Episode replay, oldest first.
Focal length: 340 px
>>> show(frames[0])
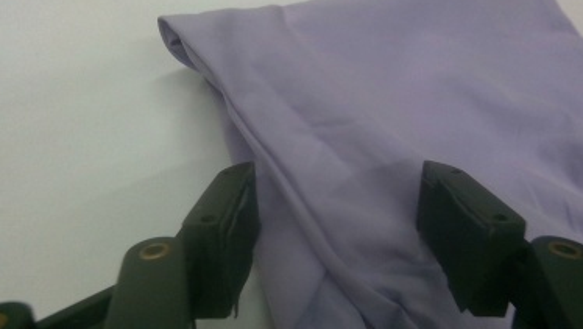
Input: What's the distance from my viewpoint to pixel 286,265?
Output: I'd estimate 3.6 inches.
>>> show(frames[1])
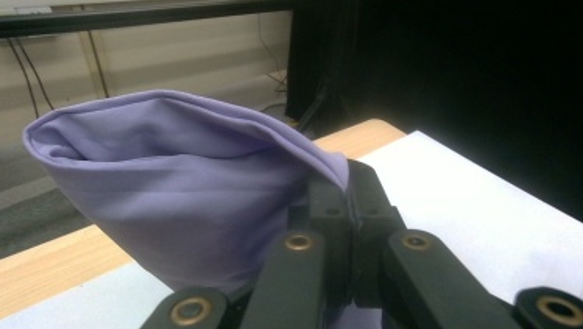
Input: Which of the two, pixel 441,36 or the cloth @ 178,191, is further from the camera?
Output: Pixel 441,36, it's more distant.
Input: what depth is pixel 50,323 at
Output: 12.9 inches or so.
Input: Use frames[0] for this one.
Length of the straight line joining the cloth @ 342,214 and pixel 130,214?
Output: About 2.8 inches, straight-line.
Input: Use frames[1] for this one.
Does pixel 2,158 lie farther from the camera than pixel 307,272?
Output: yep
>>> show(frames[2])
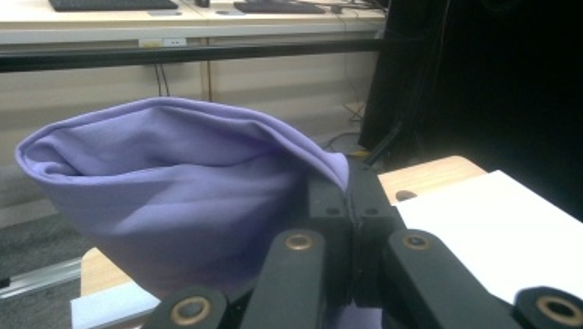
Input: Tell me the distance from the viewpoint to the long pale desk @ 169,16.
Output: It's 50.6 inches away.
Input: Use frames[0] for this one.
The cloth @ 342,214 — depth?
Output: It's about 3.7 inches away.
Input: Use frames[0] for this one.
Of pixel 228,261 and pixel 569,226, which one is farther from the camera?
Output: pixel 569,226
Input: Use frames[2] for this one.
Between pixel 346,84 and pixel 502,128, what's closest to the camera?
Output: Pixel 502,128 is closer to the camera.
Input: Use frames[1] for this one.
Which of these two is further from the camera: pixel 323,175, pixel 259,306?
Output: Pixel 323,175 is further.
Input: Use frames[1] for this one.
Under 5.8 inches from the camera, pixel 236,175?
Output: yep
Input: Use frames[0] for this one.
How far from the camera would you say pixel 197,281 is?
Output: Around 2.8 inches.
